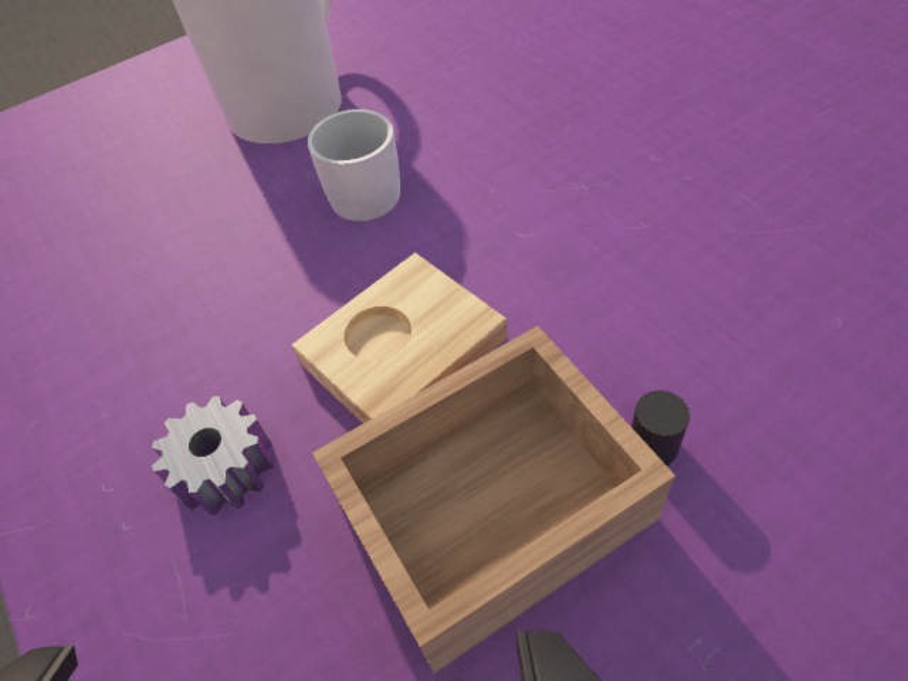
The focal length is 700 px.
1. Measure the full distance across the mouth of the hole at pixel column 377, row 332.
0.029 meters.
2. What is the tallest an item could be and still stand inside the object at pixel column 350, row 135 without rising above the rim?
0.034 meters.
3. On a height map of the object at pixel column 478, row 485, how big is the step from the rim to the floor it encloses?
0.028 meters.
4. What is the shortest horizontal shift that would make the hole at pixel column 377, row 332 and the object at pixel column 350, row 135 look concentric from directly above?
0.104 meters.
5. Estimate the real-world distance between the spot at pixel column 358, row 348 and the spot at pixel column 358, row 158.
0.123 meters.
